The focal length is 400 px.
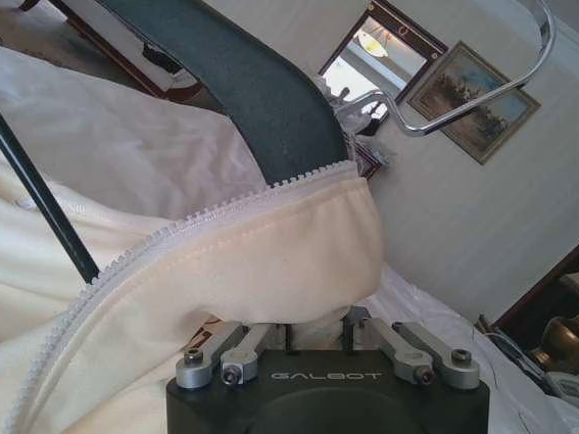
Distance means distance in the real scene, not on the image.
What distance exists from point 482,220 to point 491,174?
15.16 inches

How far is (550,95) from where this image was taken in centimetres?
309.4

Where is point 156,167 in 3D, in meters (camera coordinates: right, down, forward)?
(-0.236, -0.087, 0.715)

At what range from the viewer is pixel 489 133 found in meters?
3.220

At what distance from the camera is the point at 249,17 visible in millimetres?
3625

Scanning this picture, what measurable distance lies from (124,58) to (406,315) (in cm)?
295.4

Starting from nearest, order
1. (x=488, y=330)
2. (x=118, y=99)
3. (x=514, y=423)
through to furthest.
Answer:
(x=514, y=423) → (x=118, y=99) → (x=488, y=330)

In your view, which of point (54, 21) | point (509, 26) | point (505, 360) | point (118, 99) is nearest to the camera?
point (118, 99)

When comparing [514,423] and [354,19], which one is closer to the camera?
[514,423]

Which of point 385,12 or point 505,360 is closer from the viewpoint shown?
point 505,360

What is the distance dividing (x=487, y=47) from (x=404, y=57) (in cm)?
64.2

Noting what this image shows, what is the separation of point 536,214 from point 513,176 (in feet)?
1.205

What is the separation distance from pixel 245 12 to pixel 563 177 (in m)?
3.030

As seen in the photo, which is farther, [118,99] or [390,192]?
[390,192]

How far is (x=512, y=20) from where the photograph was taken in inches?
122.44

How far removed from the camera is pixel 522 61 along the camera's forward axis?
3121 mm

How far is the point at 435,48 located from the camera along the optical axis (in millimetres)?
3209

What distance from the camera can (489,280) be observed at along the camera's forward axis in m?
3.343

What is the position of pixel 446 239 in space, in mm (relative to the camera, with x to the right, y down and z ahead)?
(1346, 192, 3404)

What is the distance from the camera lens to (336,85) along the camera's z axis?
3.451 metres

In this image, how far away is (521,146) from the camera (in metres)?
3.182

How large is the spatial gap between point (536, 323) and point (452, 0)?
8.762 ft

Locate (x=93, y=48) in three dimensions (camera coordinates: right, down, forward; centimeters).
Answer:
(-187.1, -161.0, 383.1)
